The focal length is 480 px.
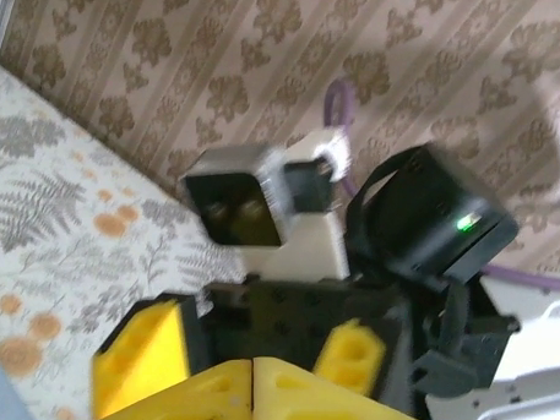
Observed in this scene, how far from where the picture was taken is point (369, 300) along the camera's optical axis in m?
0.190

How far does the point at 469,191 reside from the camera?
0.807ft

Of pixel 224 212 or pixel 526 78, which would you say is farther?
pixel 526 78

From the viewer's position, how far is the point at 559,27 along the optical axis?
0.559m

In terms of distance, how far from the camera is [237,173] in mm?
192

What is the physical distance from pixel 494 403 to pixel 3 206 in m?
0.509

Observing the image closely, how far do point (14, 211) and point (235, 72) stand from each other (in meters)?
0.344

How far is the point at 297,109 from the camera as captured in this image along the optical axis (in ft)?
2.192

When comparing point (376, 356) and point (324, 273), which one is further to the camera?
point (324, 273)

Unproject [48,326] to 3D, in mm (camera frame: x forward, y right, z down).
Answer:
(436, -220, 111)

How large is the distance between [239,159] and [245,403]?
0.134m

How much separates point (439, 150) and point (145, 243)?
0.426 metres

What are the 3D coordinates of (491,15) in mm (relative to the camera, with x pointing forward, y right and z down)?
(571, 246, -227)

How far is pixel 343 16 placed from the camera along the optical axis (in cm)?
61.0

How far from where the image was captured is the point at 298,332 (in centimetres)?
21.1

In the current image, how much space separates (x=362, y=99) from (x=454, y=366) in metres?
0.428

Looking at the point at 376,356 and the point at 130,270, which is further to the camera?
the point at 130,270

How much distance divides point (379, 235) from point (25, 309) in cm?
35.0

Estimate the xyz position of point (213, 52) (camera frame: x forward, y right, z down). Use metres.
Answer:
(0.669, -0.094, -0.223)

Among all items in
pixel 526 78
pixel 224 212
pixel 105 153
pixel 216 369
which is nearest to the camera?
pixel 216 369

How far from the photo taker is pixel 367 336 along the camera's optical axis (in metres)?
0.174

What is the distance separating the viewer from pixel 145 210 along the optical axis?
64.9 centimetres

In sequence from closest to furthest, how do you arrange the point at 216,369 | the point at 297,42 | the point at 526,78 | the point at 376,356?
the point at 216,369, the point at 376,356, the point at 526,78, the point at 297,42
